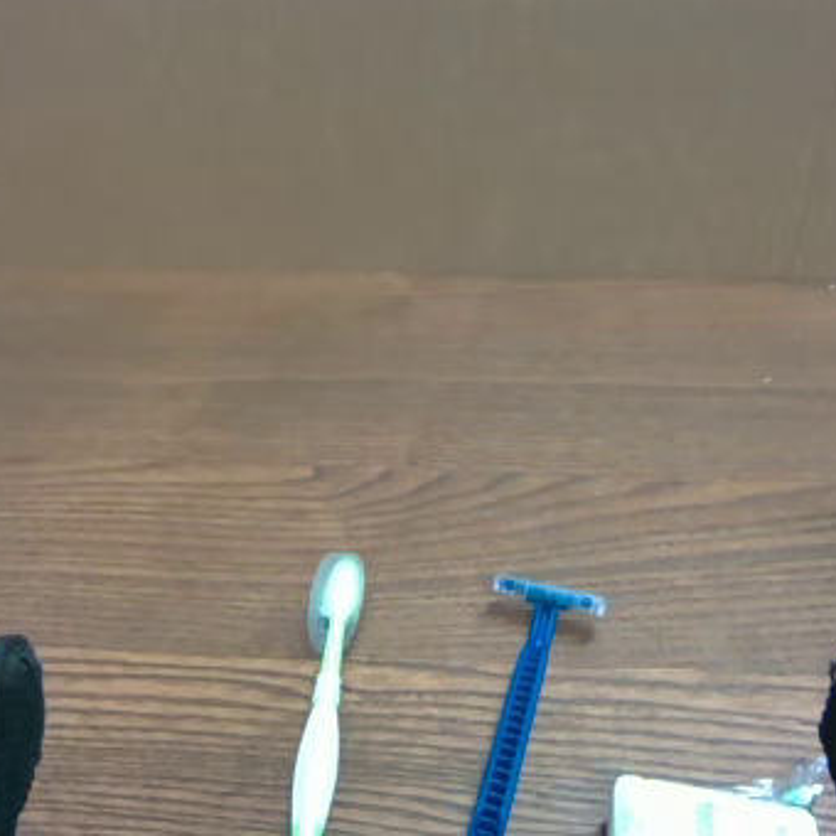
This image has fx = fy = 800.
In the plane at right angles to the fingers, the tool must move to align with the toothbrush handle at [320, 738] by 3.8 centimetres to the left and 14.1 centimetres down.
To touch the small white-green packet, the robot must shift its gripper 5.9 centimetres to the right, 13.3 centimetres down and 8.4 centimetres forward.
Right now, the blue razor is 22.3 centimetres from the gripper tips.
